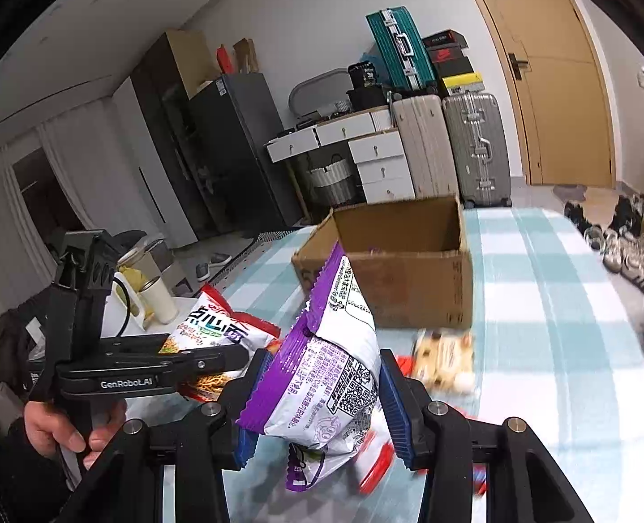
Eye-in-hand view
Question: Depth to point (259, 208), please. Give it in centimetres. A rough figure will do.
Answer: 264cm

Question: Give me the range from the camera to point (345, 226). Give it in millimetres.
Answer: 484mm

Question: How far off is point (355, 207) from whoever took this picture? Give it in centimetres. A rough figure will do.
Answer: 46cm

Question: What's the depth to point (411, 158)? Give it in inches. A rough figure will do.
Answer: 71in

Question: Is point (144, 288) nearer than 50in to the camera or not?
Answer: yep

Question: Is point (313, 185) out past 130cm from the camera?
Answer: yep

